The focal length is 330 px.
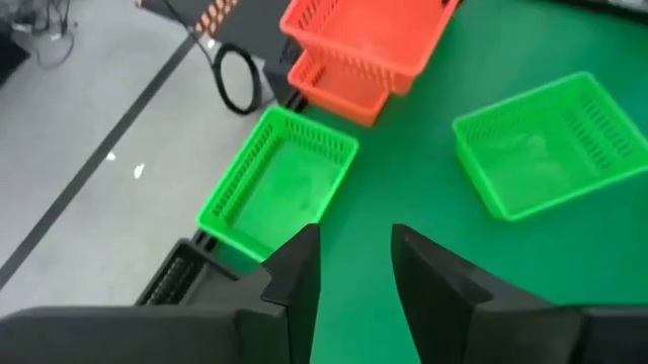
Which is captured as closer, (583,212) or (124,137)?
(583,212)

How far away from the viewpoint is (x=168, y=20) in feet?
5.496

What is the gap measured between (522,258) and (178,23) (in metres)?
1.865

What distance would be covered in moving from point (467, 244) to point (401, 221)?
0.071m

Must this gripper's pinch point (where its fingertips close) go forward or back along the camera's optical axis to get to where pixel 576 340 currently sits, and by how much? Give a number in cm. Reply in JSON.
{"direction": "back", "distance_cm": 7.3}

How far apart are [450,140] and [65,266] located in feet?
5.012

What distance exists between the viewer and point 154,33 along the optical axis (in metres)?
1.654

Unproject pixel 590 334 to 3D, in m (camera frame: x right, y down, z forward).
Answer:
(0.029, 0.016, 0.035)

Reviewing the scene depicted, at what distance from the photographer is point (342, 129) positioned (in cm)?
40.6

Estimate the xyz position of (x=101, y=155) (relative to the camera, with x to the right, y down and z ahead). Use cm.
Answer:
(-99.9, -13.2, 144.2)

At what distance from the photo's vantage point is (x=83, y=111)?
1.542m

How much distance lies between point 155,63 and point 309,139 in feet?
5.117

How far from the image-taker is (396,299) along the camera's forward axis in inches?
13.10

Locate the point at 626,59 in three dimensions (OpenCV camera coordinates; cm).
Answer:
(35.8, -15.1, 38.9)

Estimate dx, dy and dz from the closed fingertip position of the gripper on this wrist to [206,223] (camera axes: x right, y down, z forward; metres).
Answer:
(-0.131, 0.020, 0.218)

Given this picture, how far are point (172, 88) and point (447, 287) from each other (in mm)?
1698

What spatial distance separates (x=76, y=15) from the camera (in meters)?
1.772

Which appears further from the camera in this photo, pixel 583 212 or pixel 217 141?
pixel 217 141

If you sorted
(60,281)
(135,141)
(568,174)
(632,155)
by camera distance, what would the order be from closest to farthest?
1. (632,155)
2. (568,174)
3. (60,281)
4. (135,141)

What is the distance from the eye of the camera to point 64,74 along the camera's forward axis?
64.50 inches

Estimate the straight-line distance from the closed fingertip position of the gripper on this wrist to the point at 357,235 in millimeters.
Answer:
254

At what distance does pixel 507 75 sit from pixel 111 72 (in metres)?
1.808

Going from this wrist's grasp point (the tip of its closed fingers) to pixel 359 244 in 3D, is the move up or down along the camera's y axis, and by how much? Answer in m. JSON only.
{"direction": "down", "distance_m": 0.045}

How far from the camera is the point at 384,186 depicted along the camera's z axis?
14.74 inches

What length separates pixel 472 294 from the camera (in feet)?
0.201

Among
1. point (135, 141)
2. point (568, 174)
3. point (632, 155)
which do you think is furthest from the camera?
point (135, 141)

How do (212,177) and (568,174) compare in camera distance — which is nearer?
(568,174)
